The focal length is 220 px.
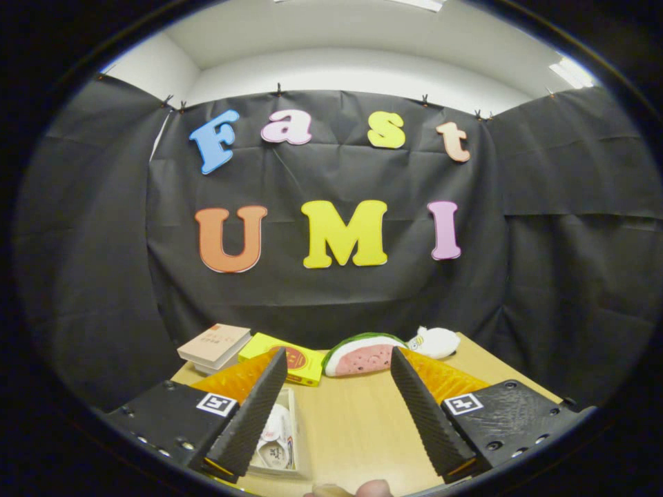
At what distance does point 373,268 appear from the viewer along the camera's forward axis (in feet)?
2.945

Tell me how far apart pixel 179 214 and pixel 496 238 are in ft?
5.077

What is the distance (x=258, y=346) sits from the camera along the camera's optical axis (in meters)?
0.618

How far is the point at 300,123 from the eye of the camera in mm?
826

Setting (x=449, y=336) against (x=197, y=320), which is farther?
(x=197, y=320)

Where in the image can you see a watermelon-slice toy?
(363, 356)

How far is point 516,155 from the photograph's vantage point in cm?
76.9

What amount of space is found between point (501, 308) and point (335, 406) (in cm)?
106.9

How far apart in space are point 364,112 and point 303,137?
0.329 meters

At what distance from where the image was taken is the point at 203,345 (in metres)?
0.578

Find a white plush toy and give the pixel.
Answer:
(436, 342)

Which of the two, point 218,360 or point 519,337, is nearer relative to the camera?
point 218,360

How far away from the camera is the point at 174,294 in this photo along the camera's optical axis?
2.651 ft

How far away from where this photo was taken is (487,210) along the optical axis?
0.930 meters

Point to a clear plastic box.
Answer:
(284,435)

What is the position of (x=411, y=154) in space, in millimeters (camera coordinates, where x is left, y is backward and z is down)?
(-361, -888, -500)

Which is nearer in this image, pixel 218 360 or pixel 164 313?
pixel 218 360

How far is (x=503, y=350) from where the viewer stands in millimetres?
836

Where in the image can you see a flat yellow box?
[291, 362]

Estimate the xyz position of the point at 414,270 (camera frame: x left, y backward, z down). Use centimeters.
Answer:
(-35.4, -90.8, 11.0)

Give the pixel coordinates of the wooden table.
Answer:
(353, 428)

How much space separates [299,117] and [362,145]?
1.075 feet
